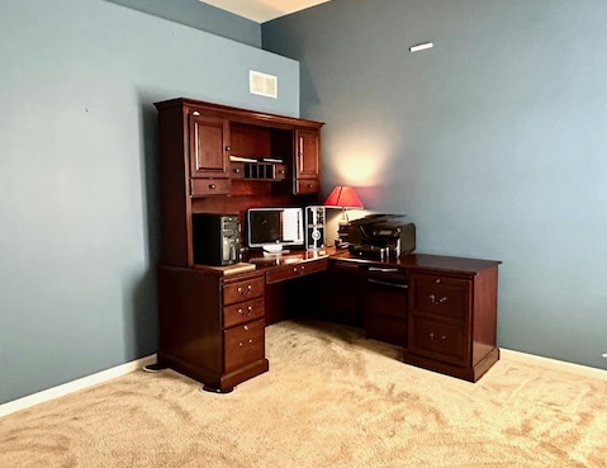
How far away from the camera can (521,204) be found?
128 inches

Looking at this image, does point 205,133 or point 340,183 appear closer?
point 205,133

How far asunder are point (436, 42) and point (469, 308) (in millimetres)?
2218

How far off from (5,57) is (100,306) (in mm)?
1726

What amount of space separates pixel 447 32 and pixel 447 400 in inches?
112

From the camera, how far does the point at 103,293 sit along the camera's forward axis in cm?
335

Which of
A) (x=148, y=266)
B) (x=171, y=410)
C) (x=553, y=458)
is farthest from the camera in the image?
(x=148, y=266)

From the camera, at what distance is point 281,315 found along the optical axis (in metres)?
4.61

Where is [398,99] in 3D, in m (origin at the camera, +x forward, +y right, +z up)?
(3.87, 0.86, 1.22)

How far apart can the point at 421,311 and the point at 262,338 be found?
1191 mm

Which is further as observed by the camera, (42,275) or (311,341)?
(311,341)

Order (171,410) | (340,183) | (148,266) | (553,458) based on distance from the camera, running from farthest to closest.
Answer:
(340,183)
(148,266)
(171,410)
(553,458)

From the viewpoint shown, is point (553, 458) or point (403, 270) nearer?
point (553, 458)

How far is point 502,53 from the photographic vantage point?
3.22 m

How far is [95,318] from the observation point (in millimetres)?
3324

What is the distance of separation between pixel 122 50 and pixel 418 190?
2.60 m

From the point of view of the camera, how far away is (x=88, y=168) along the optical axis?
320cm

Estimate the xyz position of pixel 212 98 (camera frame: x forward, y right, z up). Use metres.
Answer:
(3.85, -0.79, 1.19)

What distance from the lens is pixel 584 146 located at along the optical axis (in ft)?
9.56

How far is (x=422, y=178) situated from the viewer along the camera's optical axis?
378 cm

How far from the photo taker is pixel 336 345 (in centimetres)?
385

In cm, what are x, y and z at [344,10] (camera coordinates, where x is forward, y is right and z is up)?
(416, 40, 218)

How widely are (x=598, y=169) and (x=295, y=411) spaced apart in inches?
102
